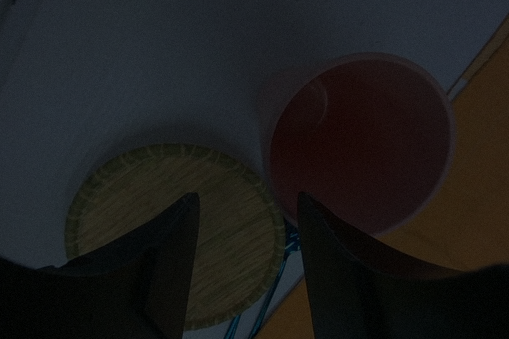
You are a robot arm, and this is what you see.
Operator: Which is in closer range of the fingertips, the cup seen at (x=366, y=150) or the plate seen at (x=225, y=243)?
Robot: The cup.
